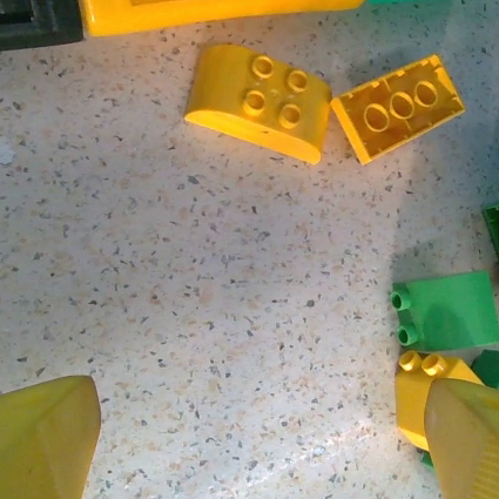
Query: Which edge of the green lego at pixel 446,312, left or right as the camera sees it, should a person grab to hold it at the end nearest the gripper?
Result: left
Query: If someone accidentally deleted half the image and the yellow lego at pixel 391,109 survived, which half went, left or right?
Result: left
